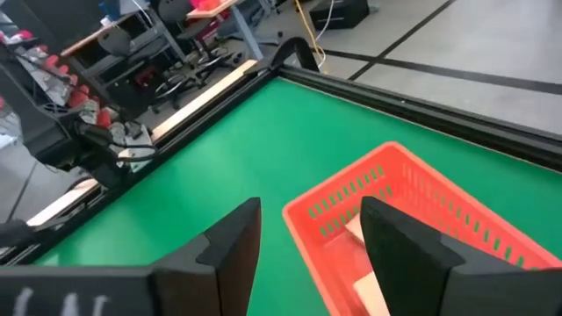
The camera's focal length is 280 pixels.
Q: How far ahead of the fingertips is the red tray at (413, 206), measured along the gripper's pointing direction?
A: Close to 11.4cm.
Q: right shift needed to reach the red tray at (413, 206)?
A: yes
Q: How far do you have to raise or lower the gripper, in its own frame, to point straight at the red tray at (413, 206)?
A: It's 6.5cm down in the gripper's frame.
